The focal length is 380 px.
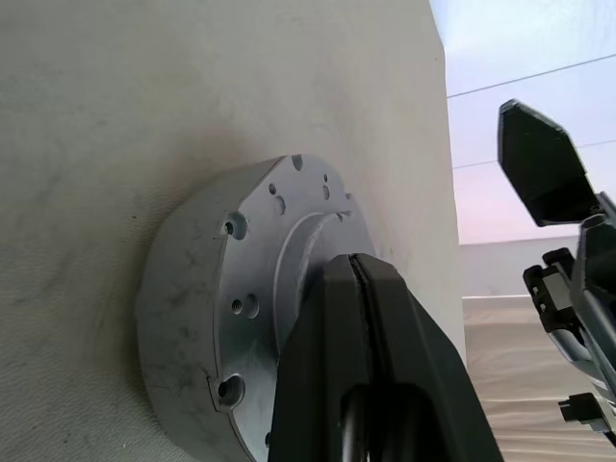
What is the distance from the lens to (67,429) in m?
0.074

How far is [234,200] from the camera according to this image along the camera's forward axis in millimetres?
89

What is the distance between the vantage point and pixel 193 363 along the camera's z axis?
0.255 feet

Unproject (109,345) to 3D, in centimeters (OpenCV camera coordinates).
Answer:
(-4.5, 2.5, 8.4)

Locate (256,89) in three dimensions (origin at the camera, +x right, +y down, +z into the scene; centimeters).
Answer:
(-2.0, -5.6, 14.5)

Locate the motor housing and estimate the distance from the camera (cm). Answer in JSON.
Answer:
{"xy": [178, 308], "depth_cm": 8.1}

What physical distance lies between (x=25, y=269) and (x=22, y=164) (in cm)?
2.0

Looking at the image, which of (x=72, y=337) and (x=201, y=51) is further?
(x=201, y=51)

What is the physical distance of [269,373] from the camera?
88mm

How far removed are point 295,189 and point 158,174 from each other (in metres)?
0.037

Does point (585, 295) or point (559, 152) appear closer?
point (585, 295)

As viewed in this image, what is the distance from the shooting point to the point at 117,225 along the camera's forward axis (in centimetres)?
8.9

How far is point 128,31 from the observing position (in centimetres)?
9.6

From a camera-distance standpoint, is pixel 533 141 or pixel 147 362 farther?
pixel 533 141

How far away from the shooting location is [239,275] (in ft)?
0.274

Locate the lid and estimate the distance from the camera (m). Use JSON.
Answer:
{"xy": [255, 319], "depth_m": 0.087}

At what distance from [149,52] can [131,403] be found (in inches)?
3.56

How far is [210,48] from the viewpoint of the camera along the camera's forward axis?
4.86 inches

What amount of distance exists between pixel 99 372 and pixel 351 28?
0.257m
